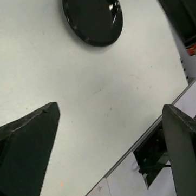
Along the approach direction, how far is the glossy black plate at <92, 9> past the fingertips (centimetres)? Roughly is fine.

31cm

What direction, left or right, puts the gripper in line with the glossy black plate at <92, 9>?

Left

